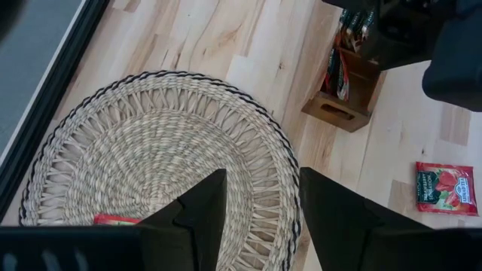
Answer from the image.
the red strawberry tea sachet at pixel column 446, row 192 lateral side relative to the gripper ... right
the red strawberry tea sachet at pixel column 446, row 192 offset from the gripper tips along pointing direction (meters) ... 0.172
Image up/down needed from the gripper axis for the red strawberry tea sachet at pixel column 446, row 192 ... down
